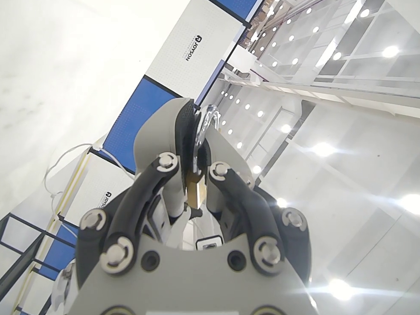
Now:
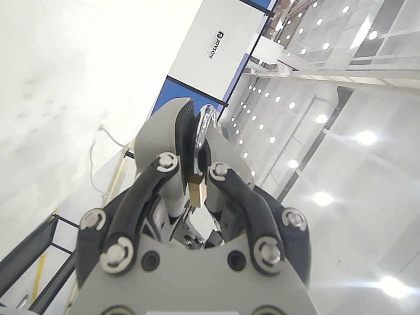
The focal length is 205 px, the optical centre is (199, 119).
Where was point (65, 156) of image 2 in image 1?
[33, 152]
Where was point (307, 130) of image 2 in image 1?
[272, 139]
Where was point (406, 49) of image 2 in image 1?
[365, 72]
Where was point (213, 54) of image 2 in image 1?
[190, 57]
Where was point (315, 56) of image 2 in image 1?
[284, 70]
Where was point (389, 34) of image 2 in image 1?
[351, 57]
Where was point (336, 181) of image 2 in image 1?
[295, 188]
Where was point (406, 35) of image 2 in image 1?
[366, 59]
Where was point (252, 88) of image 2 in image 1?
[225, 93]
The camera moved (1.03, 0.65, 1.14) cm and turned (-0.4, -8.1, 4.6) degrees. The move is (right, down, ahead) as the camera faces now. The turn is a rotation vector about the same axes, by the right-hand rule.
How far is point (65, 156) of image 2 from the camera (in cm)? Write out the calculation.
Match in image 1: (33, 152)
Lens distortion: too large to triangulate
Depth ≈ 26.9 cm
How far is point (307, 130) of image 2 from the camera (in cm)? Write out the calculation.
Match in image 1: (272, 139)
Lens distortion: small
With the camera's turn undone = (272, 139) rotated by (0.4, 8.1, -4.6) degrees = (308, 131)
Shift in x = 308 − 307 = 1 px, too small to triangulate
Depth ≈ 575.1 cm
